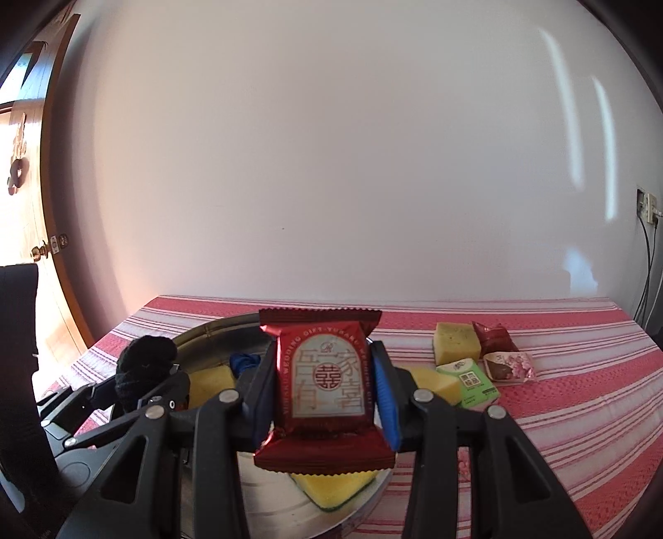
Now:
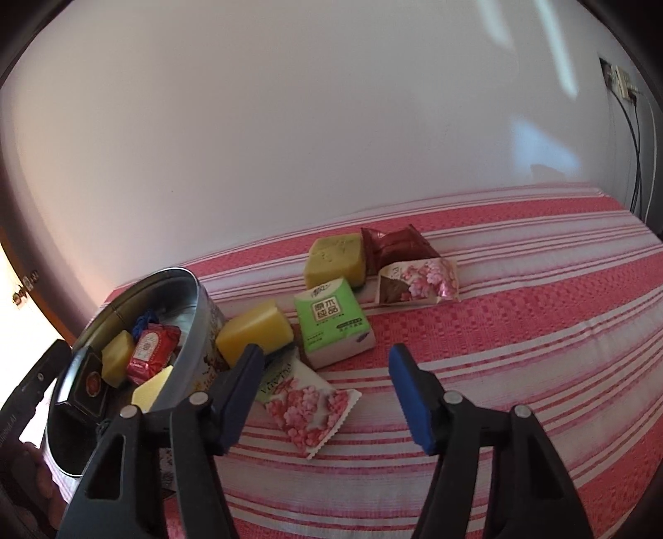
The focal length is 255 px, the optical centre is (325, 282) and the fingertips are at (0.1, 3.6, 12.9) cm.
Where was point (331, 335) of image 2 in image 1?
[480, 398]
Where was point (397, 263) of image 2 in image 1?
[498, 352]
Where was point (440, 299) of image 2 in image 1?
[526, 379]
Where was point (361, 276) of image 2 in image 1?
[477, 358]
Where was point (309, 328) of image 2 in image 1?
[464, 392]
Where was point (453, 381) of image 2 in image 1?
[539, 428]
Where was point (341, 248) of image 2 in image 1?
[463, 334]
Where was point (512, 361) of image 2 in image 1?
[566, 417]
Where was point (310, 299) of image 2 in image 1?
[455, 371]
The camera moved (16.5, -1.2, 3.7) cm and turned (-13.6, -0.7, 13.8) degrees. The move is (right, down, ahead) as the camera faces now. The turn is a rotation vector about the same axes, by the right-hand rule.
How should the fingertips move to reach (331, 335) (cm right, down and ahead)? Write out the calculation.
Match in image 1: (480, 398)
Lens distortion: too large to triangulate
Estimated depth ~ 17.3 cm
Right of the camera = (x - centre x) * depth / focal length = (331 - 325) * 17.3 / 255 = 0.4 cm
Down from the camera = (y - centre y) * depth / focal length = (335 - 282) * 17.3 / 255 = 3.6 cm
Offset = (right, down, depth) - fingertips = (0.4, 3.6, 17.3) - (0.1, 3.6, 12.9) = (0.3, 0.0, 4.4) cm
Between the fingers? no
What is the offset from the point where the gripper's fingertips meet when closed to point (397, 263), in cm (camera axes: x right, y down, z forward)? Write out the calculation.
Match in image 1: (498, 352)
Lens distortion: too large to triangulate
Estimated depth ~ 23.0 cm
Right of the camera = (x - centre x) * depth / focal length = (397 - 325) * 23.0 / 255 = 6.5 cm
Down from the camera = (y - centre y) * depth / focal length = (263 - 282) * 23.0 / 255 = -1.7 cm
Offset = (right, down, depth) - fingertips = (6.5, -1.7, 23.0) - (0.1, 3.6, 12.9) = (6.4, -5.3, 10.1) cm
Between the fingers? no
